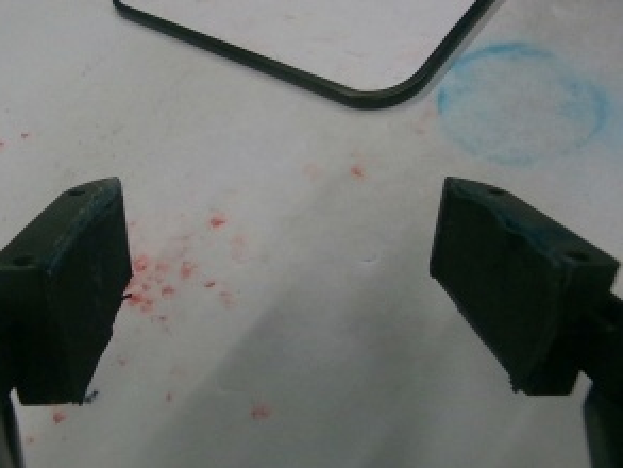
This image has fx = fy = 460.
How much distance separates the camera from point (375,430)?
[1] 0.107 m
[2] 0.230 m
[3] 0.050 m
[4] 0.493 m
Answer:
[1] 0.107 m
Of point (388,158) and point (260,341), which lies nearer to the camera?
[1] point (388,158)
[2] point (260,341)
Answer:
[2] point (260,341)
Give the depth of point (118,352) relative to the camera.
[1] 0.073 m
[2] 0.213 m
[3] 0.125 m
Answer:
[3] 0.125 m
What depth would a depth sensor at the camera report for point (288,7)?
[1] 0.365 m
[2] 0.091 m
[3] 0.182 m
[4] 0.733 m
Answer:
[3] 0.182 m
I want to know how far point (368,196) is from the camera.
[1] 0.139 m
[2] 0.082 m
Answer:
[1] 0.139 m
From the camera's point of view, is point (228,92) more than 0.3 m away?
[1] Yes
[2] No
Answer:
[2] No
